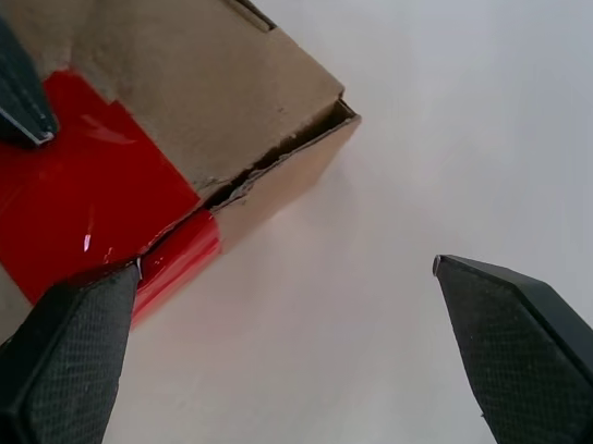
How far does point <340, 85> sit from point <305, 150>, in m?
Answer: 0.021 m.
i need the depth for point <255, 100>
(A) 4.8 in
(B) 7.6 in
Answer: (A) 4.8 in
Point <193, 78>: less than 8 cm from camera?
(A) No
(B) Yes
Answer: (A) No
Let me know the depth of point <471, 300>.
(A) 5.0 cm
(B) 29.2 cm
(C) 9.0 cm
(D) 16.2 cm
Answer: (C) 9.0 cm
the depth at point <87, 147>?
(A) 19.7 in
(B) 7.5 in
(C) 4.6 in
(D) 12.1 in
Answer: (C) 4.6 in
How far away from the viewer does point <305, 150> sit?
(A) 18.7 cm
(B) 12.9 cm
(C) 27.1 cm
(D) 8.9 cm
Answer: (B) 12.9 cm
